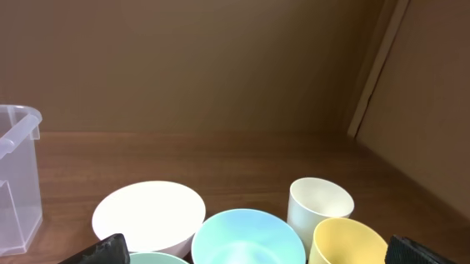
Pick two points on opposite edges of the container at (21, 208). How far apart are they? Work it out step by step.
Physical size ≈ 15.8 cm
Edge pixels: (21, 106), (21, 252)
Size in pixels = 252 − 106 = 146 px
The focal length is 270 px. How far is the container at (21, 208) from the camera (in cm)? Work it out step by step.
Distance = focal length × physical size / size in pixels = 270 × 15.8 / 146 = 29.2 cm
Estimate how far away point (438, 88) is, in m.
0.546
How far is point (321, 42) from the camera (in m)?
0.641
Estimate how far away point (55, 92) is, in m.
0.501
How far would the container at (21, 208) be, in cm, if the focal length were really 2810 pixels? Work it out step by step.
Distance = focal length × physical size / size in pixels = 2810 × 15.8 / 146 = 304.1 cm
